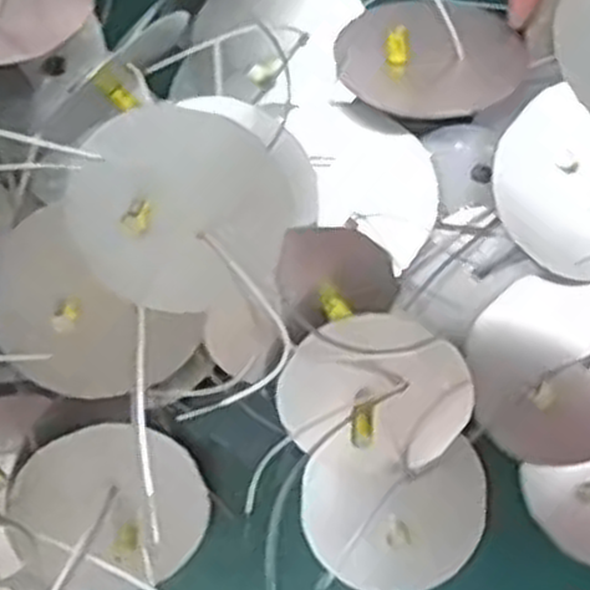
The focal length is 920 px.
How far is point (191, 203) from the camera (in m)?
0.317
